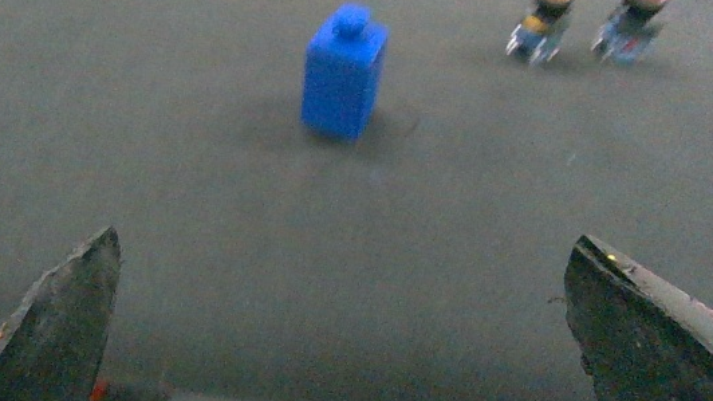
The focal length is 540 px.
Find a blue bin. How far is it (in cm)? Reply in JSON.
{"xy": [345, 56], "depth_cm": 35.6}
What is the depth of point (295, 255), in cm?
32.7
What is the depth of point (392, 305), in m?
0.308
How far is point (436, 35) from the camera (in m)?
0.511
